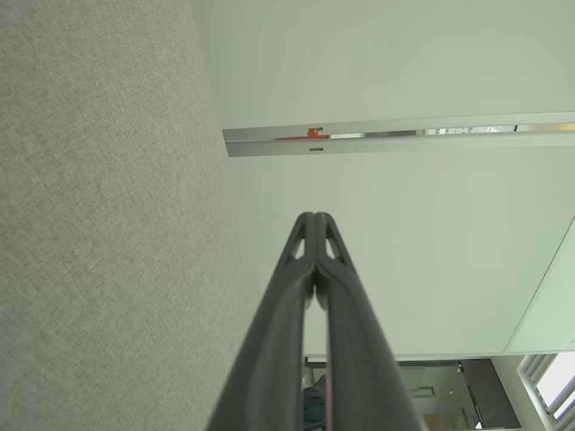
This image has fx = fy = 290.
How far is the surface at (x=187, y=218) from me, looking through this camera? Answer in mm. 298 millimeters.
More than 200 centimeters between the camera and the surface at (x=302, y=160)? No.
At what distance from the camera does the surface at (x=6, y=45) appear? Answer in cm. 13.4 centimeters.
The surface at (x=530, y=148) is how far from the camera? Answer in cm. 64.3 centimeters.
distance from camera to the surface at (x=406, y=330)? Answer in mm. 1074 millimeters.
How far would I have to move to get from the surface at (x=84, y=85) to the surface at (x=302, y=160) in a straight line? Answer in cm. 60.8 centimeters.
